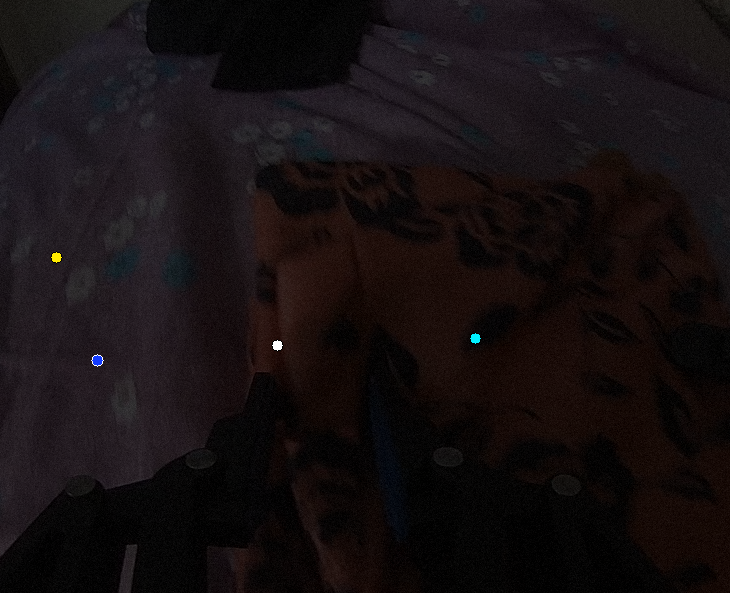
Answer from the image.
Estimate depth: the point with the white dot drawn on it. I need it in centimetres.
~12.2 cm.
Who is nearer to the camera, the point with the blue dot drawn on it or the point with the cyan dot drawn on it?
The point with the cyan dot drawn on it.
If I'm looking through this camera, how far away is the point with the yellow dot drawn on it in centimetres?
~19.5 cm.
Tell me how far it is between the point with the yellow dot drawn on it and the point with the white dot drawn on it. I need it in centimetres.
~18.4 cm.
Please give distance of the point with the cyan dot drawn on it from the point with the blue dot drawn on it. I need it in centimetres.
~16.3 cm.
